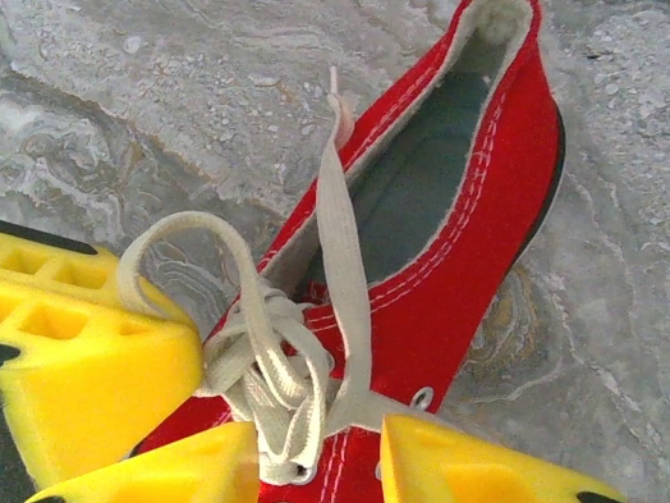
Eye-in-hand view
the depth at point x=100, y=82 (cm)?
Depth: 24.9 cm.
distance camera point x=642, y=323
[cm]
Roughly 15.5 cm from the viewpoint.
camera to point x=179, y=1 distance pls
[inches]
It's about 9.6 in away.
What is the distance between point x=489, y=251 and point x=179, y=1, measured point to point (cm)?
Just about 20.6 cm.
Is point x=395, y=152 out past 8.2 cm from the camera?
yes
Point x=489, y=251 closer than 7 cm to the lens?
no
